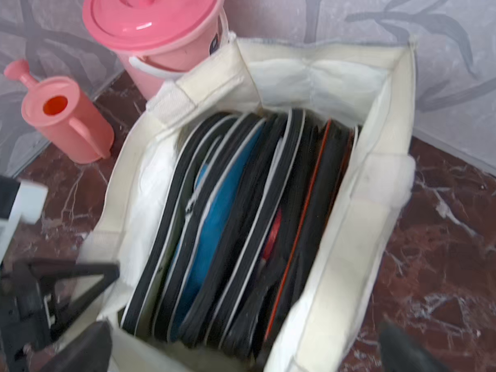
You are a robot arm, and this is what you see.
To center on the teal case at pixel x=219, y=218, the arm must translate left.
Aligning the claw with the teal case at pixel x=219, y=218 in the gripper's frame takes 0.03 metres left and 0.08 metres down.
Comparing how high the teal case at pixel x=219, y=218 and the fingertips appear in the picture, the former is higher.
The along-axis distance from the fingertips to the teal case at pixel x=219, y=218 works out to 0.18 metres.
